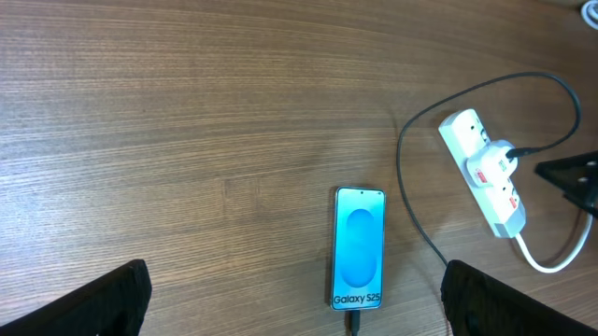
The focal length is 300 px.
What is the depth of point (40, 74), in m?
0.273
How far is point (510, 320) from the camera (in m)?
0.066
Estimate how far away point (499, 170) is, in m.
0.401
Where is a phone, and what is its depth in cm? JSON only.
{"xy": [358, 250], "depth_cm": 36.6}
